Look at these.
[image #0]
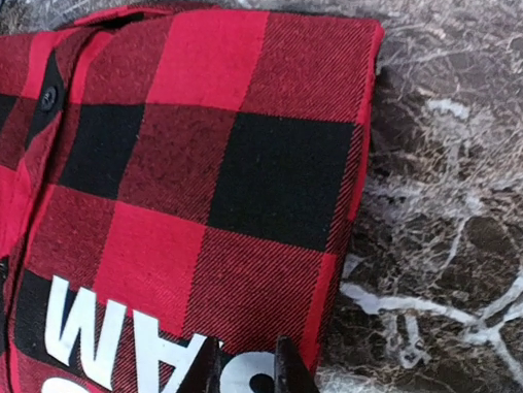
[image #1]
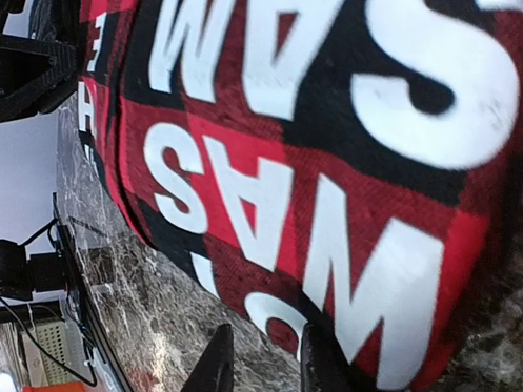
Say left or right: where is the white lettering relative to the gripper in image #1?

Right.

